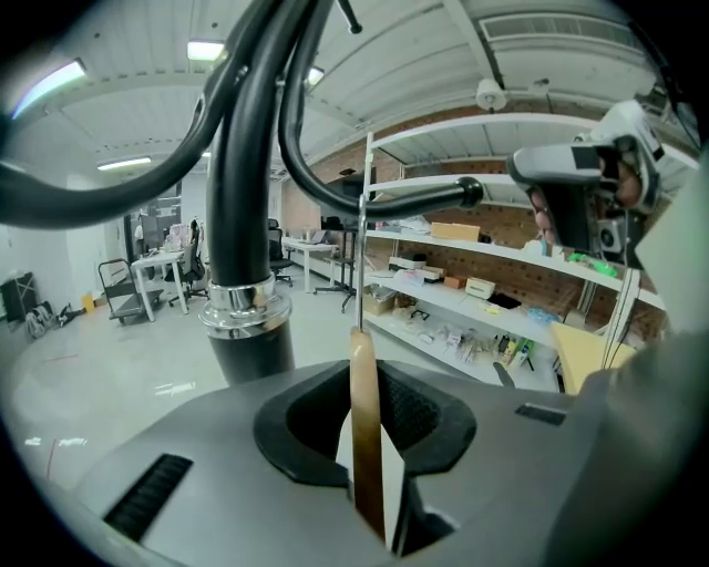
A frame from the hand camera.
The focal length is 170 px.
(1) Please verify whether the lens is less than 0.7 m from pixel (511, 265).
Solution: nope
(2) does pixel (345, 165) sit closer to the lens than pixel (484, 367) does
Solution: nope
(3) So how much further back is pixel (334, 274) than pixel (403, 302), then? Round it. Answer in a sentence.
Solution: With pixel (403, 302) set to zero depth, pixel (334, 274) sits at 1.1 m.
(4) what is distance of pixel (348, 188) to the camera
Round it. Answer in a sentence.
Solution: The camera depth at pixel (348, 188) is 1.9 m.
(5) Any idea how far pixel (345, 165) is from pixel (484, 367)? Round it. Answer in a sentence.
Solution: Measured in 3D, the distance from pixel (345, 165) to pixel (484, 367) is 3.3 m.
